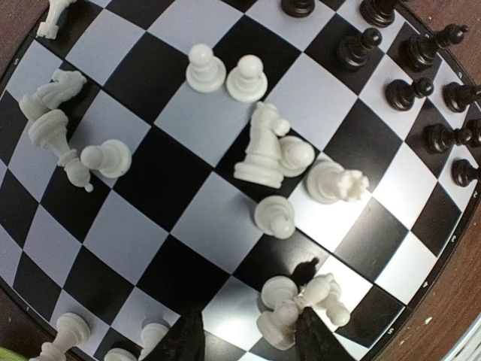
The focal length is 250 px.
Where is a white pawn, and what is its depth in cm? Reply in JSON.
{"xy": [246, 79], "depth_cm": 8.0}
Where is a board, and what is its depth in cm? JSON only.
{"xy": [164, 241], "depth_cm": 10.1}
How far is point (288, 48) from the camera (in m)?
0.10
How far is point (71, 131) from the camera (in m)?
0.09
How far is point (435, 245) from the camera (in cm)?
11.1
